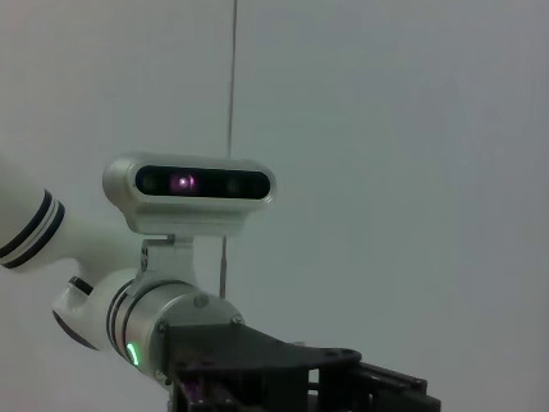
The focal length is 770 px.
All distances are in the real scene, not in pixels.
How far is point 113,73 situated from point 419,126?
0.296 m

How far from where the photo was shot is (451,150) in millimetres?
774

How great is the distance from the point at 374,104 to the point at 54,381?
402 millimetres

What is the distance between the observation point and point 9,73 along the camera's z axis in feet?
2.284

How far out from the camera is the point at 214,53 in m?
0.727

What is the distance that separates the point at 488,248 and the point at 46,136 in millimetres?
441

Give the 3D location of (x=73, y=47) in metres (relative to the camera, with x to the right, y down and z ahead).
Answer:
(-0.180, -0.141, 0.705)

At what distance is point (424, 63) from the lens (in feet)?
2.507

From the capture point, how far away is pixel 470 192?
77.9cm

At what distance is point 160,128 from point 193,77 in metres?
0.057

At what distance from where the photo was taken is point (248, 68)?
733mm

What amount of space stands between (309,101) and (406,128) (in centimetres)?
10.0

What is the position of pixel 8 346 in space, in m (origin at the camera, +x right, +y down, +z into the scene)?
(-0.244, 0.129, 0.706)

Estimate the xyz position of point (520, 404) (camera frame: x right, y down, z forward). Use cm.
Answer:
(25.2, 20.5, 79.4)

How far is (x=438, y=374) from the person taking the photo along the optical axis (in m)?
0.779

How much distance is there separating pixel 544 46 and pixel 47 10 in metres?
0.476

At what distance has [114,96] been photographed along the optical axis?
713mm

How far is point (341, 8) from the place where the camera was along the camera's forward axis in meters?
0.746
